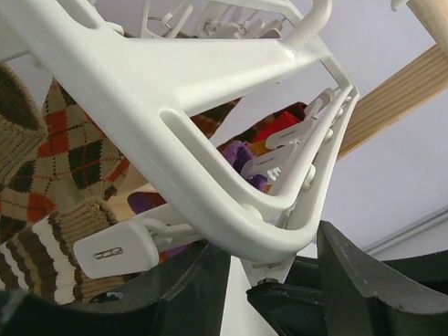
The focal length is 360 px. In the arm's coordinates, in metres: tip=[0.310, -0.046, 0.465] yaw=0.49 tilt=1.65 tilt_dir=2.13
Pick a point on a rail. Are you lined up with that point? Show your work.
Rail: at (433, 8)
Spot straight below the gripper: (272, 228)
Gap right in the image ≈ 0.059 m
Gap up in the image ≈ 0.167 m
Image right, in the arm's axes = (cos(yaw), sin(yaw)) = (cos(0.49), sin(0.49)) = (0.882, 0.471)
Image up, in the arm's axes = (-sin(yaw), cos(yaw)) = (-0.471, 0.882)
Move = gap right * image right + gap up * image up = 0.059 * (0.882, 0.471) + 0.167 * (-0.471, 0.882) = (-0.027, 0.175) m
Target = tip + move = (0.310, -0.046) + (-0.027, 0.175) = (0.283, 0.129) m
Distance to move = sqrt((-0.027)^2 + 0.175^2) = 0.177 m
Lined up (within 0.02 m)? 0.177 >= 0.02, so no
